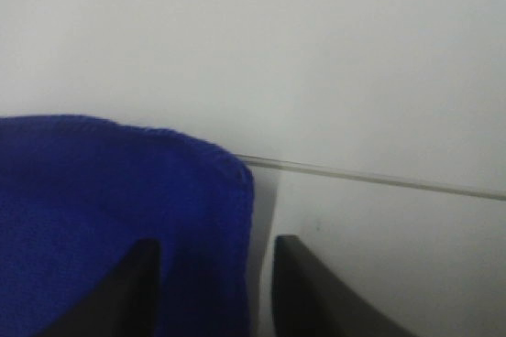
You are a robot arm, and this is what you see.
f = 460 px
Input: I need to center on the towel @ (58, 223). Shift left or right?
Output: left
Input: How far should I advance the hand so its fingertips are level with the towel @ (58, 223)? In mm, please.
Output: 37
